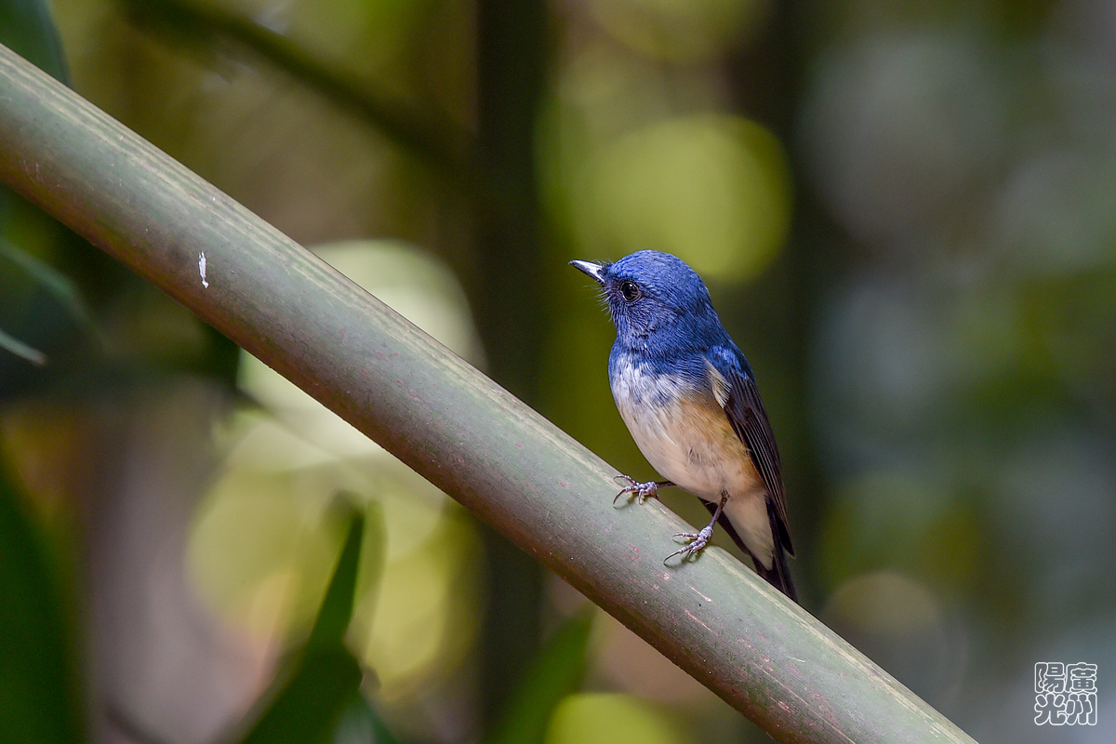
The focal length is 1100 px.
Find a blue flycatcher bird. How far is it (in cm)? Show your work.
Position in the image: (694, 408)
Opposite edges: (627, 258), (794, 599)
Apparent span = sqrt((794 - 627)^2 + (599 - 258)^2) = 380 px
Physical span ≈ 10.3 cm
Depth = focal length * physical span / apparent span = 1100 * 10.3 / 380 = 29.8 cm
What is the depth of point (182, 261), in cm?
20.5
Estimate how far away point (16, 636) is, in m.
0.22
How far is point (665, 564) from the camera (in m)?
0.21
